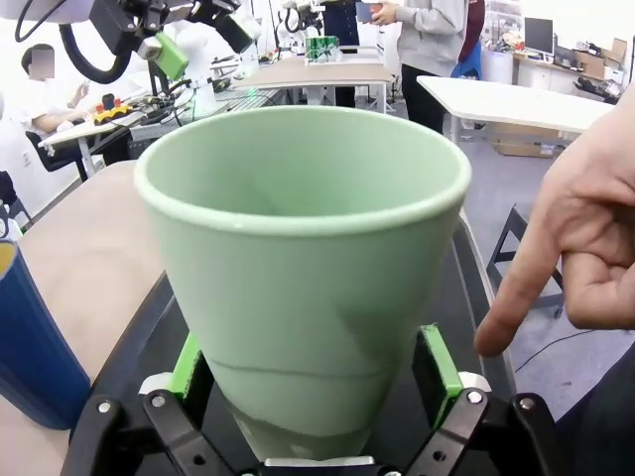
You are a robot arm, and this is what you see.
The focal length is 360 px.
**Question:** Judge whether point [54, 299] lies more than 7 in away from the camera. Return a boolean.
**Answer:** true

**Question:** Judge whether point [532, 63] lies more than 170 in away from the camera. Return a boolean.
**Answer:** false

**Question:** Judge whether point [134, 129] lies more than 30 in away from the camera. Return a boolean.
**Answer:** true

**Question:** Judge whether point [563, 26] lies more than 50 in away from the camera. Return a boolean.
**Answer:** true

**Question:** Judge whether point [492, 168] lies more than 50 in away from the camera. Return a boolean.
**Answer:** true

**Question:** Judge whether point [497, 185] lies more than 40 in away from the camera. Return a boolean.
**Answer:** true

